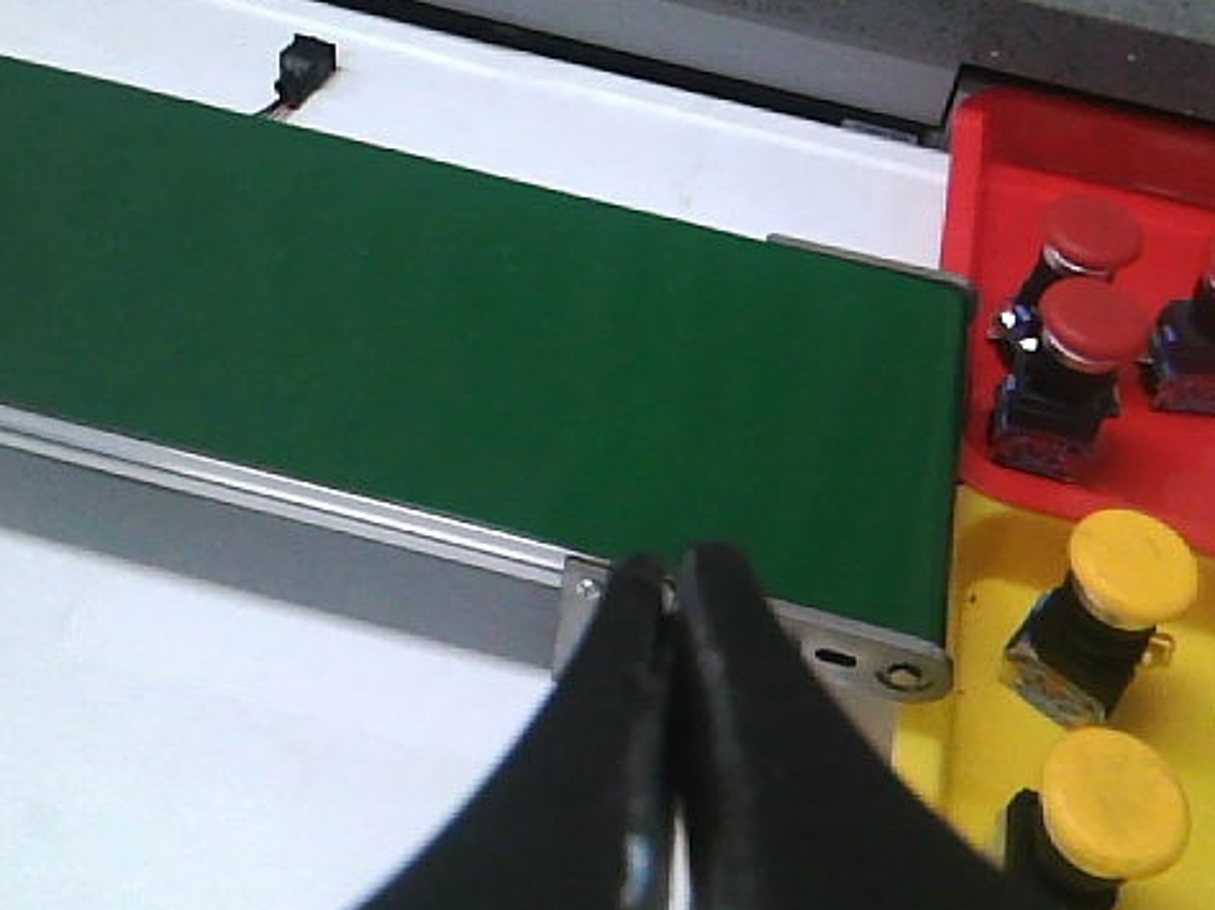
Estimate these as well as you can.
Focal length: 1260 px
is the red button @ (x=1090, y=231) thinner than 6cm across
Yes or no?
yes
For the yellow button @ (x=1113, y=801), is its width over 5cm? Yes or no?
no
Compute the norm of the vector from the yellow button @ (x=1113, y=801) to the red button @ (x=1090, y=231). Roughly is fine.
22cm
